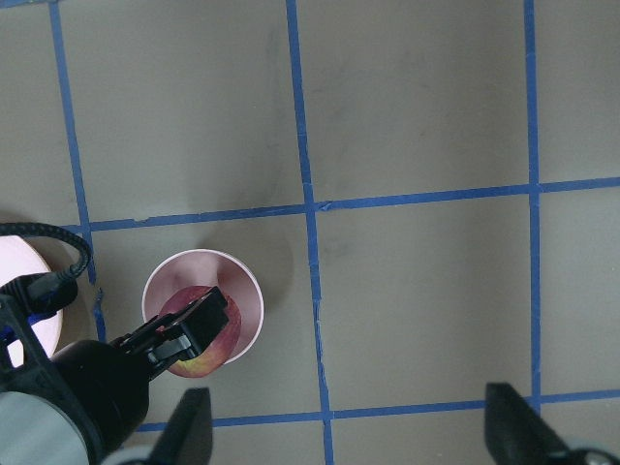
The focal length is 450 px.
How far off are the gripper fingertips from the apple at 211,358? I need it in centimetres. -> about 27.2 centimetres
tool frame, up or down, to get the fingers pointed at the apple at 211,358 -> down
